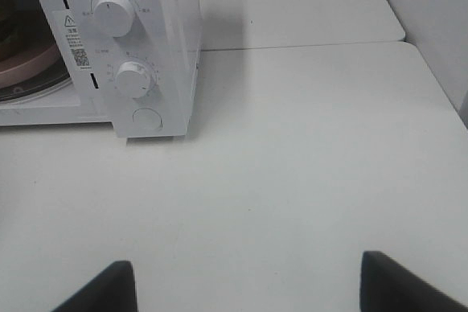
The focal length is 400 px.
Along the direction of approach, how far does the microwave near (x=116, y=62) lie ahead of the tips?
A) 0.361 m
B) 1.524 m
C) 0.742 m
A
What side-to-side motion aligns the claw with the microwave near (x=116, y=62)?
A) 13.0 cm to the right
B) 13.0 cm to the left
B
